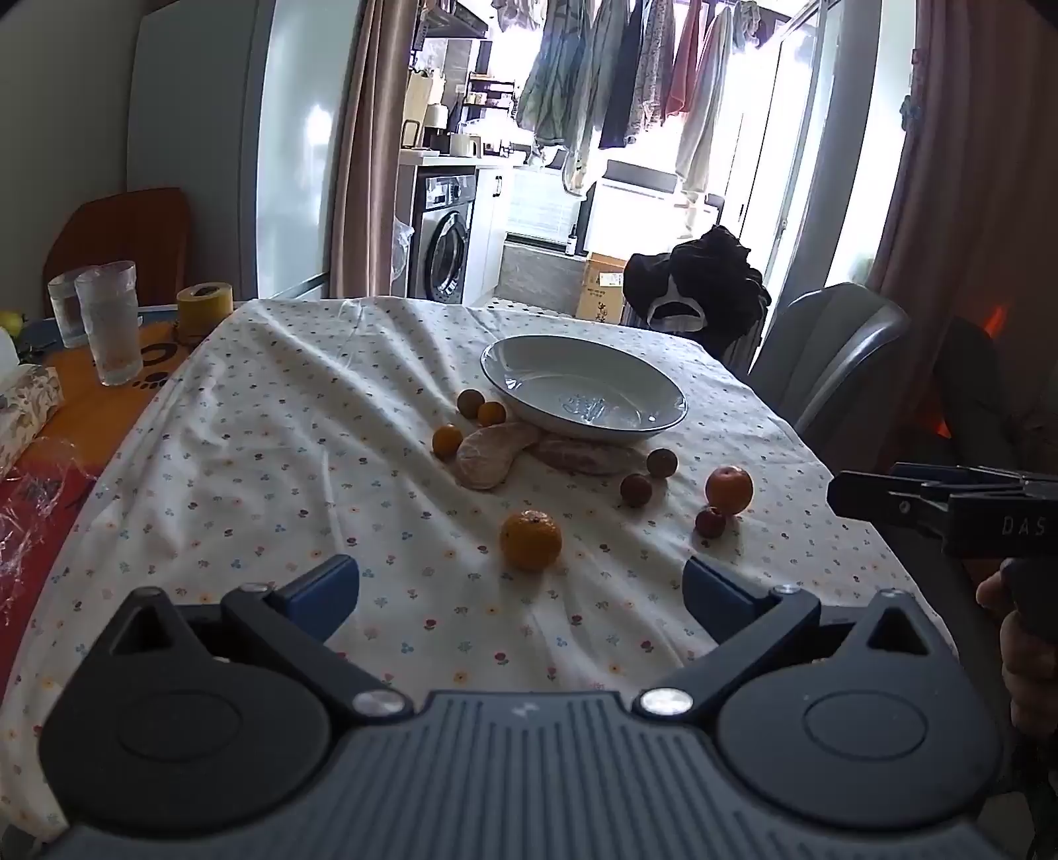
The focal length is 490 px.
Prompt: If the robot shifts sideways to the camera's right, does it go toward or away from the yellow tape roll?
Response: away from

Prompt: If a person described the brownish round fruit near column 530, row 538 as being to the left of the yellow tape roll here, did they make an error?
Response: yes

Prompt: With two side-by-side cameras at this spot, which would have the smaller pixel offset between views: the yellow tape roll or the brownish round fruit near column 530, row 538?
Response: the yellow tape roll

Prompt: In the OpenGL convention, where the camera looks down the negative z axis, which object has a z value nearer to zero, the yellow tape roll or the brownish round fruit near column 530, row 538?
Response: the brownish round fruit

